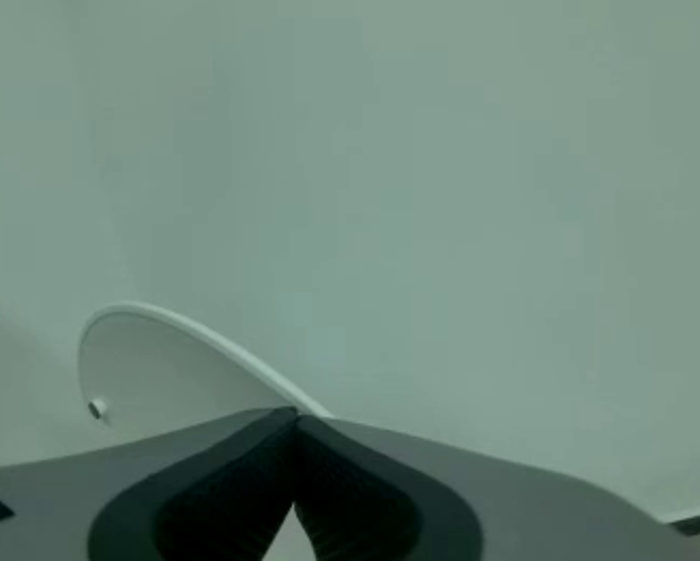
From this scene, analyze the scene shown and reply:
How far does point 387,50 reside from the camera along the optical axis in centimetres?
34.5

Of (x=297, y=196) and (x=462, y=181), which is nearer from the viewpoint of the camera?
(x=462, y=181)

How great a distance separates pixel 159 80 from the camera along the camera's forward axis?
1.513 ft

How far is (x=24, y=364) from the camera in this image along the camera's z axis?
425 mm

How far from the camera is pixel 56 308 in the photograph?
0.497 metres

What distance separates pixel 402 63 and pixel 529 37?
0.151 meters

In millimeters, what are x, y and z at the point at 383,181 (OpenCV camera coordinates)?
(45, -128, 410)

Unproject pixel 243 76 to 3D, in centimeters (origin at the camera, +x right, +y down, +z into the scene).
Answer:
(-15.5, -30.8, 41.5)

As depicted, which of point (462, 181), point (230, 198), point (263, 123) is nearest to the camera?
point (462, 181)

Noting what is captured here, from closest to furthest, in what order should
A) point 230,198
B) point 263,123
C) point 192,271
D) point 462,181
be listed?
point 462,181
point 263,123
point 230,198
point 192,271

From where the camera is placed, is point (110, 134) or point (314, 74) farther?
point (110, 134)

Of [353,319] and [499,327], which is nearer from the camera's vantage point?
[499,327]

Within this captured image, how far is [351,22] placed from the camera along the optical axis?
1.124ft

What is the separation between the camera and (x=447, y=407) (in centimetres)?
50.3

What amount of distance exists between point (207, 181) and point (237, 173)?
0.069 m

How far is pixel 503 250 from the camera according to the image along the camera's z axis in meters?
0.389

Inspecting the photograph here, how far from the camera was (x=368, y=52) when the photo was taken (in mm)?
353

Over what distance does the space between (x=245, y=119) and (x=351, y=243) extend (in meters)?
0.251

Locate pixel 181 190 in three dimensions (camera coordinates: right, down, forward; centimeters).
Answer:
(-30.8, -16.4, 52.8)

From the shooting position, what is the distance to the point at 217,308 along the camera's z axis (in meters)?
0.600

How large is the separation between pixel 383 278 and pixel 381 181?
0.444 ft

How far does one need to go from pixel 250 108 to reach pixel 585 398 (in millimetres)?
654

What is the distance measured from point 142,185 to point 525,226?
66.9cm
